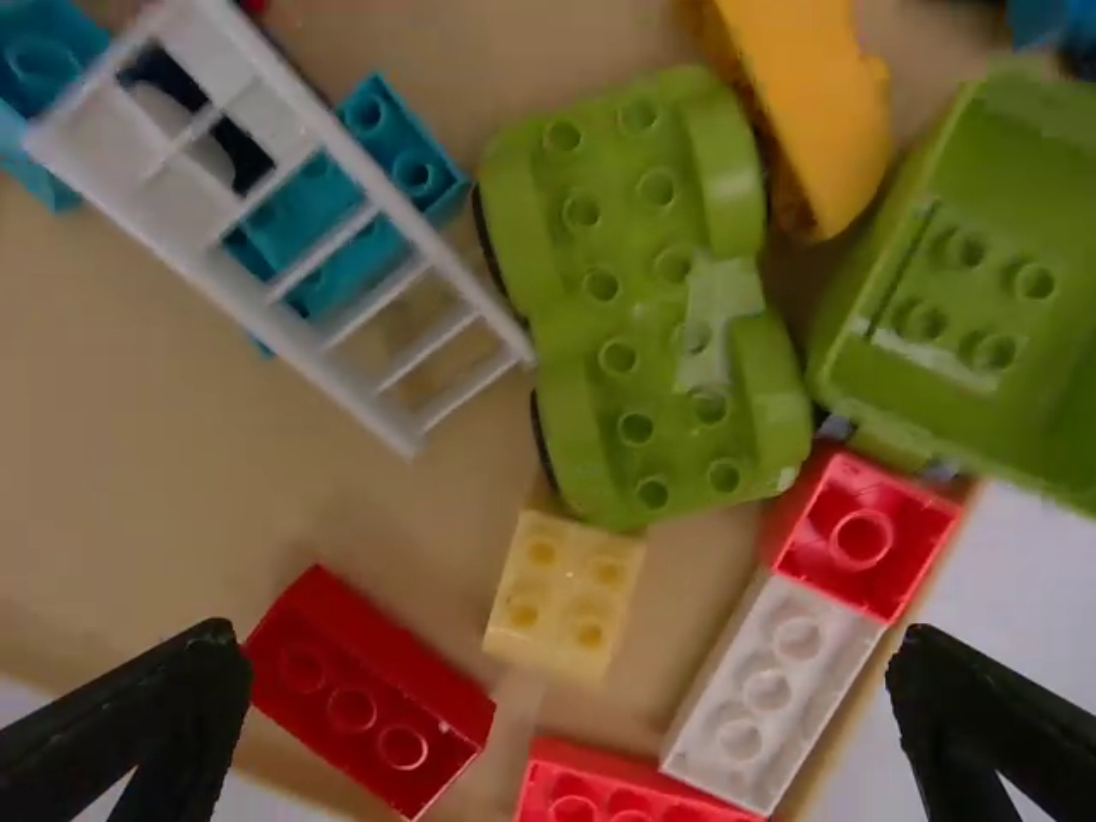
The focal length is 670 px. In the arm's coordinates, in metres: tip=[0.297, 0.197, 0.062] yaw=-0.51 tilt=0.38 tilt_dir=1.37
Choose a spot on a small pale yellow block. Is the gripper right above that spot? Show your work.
Small pale yellow block: pixel (565, 593)
Spot straight below the gripper: (599, 530)
Offset right in the image ~ -0.008 m
Offset up in the image ~ -0.016 m
Image right, in the arm's axes = (cos(yaw), sin(yaw)) = (cos(-0.51), sin(-0.51)) = (0.873, -0.488)
Image up, in the arm's axes = (-sin(yaw), cos(yaw)) = (0.488, 0.873)
Move = offset right * image right + offset up * image up = -0.008 * (0.873, -0.488) + (-0.016) * (0.488, 0.873) = (-0.015, -0.010) m
New position = tip + move = (0.297, 0.197) + (-0.015, -0.010) = (0.282, 0.187) m
Length of the move = sqrt((-0.015)**2 + (-0.010)**2) = 0.018 m
Lined up (within 0.02 m)? 0.018 < 0.02, so yes
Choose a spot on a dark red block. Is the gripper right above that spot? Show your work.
Dark red block: pixel (369, 694)
Spot straight below the gripper: (599, 530)
Offset right in the image ~ -0.059 m
Offset up in the image ~ -0.044 m
Image right, in the arm's axes = (cos(yaw), sin(yaw)) = (cos(-0.51), sin(-0.51)) = (0.873, -0.488)
Image up, in the arm's axes = (-sin(yaw), cos(yaw)) = (0.488, 0.873)
Move = offset right * image right + offset up * image up = -0.059 * (0.873, -0.488) + (-0.044) * (0.488, 0.873) = (-0.073, -0.010) m
New position = tip + move = (0.297, 0.197) + (-0.073, -0.010) = (0.224, 0.187) m
Length of the move = sqrt((-0.073)**2 + (-0.010)**2) = 0.074 m
Lined up (within 0.02 m)? 0.074 >= 0.02, so no
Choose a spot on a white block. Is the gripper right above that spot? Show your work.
White block: pixel (749, 694)
Spot straight below the gripper: (599, 530)
Offset right in the image ~ 0.038 m
Offset up in the image ~ -0.046 m
Image right, in the arm's axes = (cos(yaw), sin(yaw)) = (cos(-0.51), sin(-0.51)) = (0.873, -0.488)
Image up, in the arm's axes = (-sin(yaw), cos(yaw)) = (0.488, 0.873)
Move = offset right * image right + offset up * image up = 0.038 * (0.873, -0.488) + (-0.046) * (0.488, 0.873) = (0.011, -0.059) m
New position = tip + move = (0.297, 0.197) + (0.011, -0.059) = (0.308, 0.138) m
Length of the move = sqrt(0.011**2 + (-0.059)**2) = 0.060 m
Lined up (within 0.02 m)? 0.060 >= 0.02, so no
